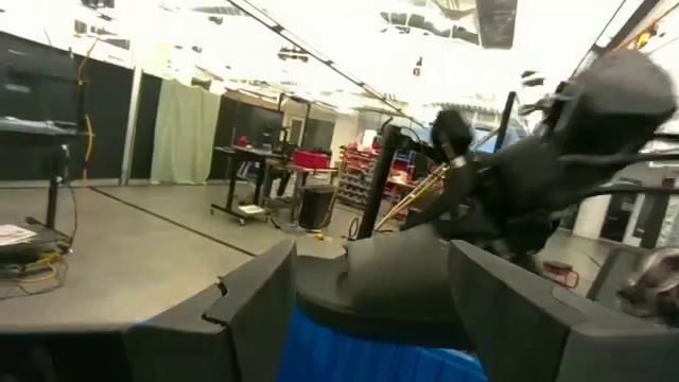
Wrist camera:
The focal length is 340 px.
<question>Depth to the spot at pixel (453,244), please.
[A] 0.3 ft [B] 0.2 ft</question>
<answer>A</answer>
<question>hey which is further back, the spot at pixel (349,107) or the spot at pixel (23,122)
[A] the spot at pixel (23,122) [B] the spot at pixel (349,107)</question>
<answer>B</answer>
<question>I'd like to know which is nearer the camera: the spot at pixel (527,322) or the spot at pixel (169,119).
[A] the spot at pixel (169,119) [B] the spot at pixel (527,322)</question>
<answer>B</answer>
<question>I'm checking: the spot at pixel (61,238) further than 4.3 ft from the camera?
[A] No [B] Yes</question>
<answer>B</answer>
